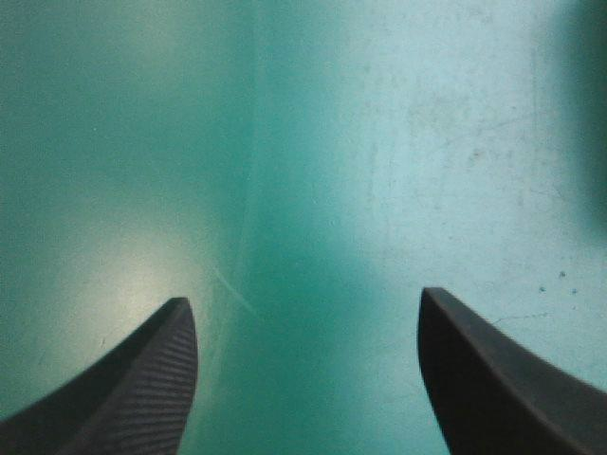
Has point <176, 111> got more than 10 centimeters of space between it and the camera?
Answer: Yes
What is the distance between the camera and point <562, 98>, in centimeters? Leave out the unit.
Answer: 26.3
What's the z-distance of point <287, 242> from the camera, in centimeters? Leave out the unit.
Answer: 26.6
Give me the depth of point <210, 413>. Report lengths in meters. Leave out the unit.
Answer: 0.261
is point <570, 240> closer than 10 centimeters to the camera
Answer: No
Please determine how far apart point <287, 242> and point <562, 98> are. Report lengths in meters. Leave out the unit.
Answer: 0.173
